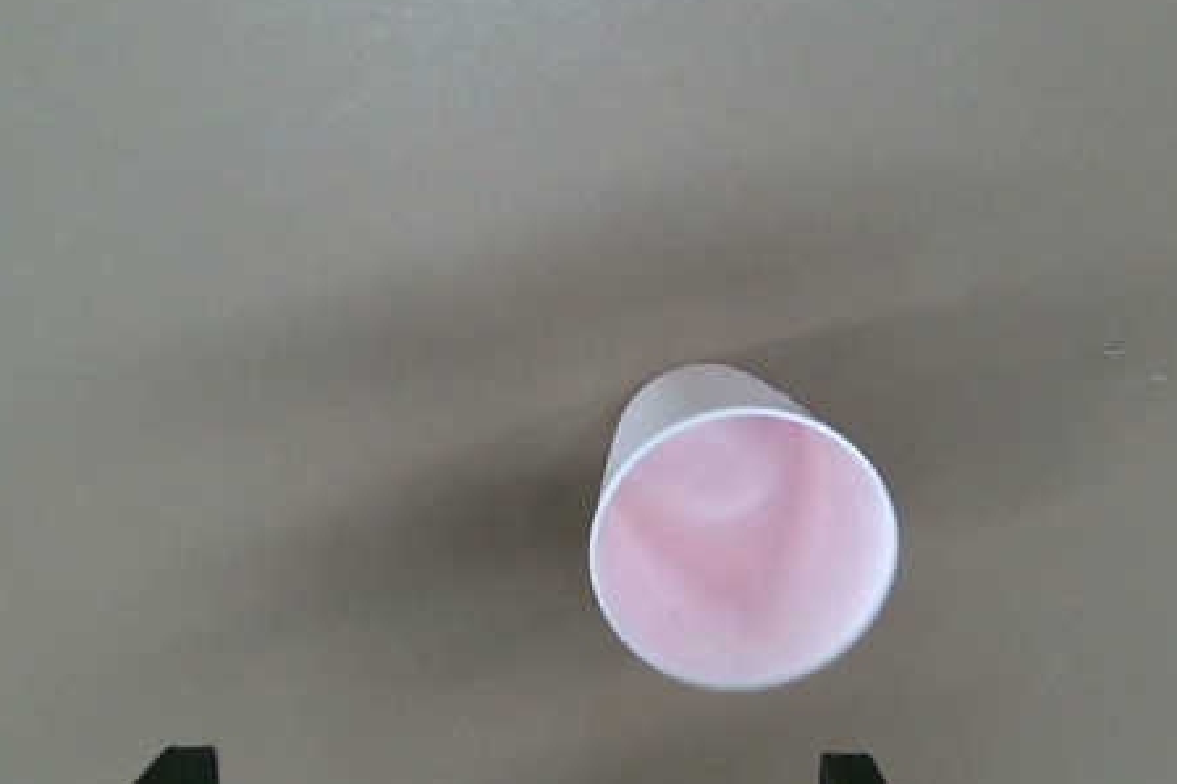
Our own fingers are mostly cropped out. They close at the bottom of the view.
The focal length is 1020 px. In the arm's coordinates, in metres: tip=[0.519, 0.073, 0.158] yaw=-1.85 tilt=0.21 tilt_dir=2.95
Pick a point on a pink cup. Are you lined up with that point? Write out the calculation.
Pink cup: pixel (745, 530)
Where the gripper would land: (543, 434)
Gap right in the image ~ 0.063 m
Gap up in the image ~ -0.028 m
Image right, in the arm's axes = (cos(yaw), sin(yaw)) = (cos(-1.85), sin(-1.85)) = (-0.276, -0.961)
Image up, in the arm's axes = (-sin(yaw), cos(yaw)) = (0.961, -0.276)
Move = gap right * image right + gap up * image up = 0.063 * (-0.276, -0.961) + (-0.028) * (0.961, -0.276) = (-0.044, -0.053) m
Target = tip + move = (0.519, 0.073) + (-0.044, -0.053) = (0.475, 0.020) m
Length of the move = sqrt((-0.044)**2 + (-0.053)**2) = 0.069 m
Lined up (within 0.02 m)? 0.069 >= 0.02, so no
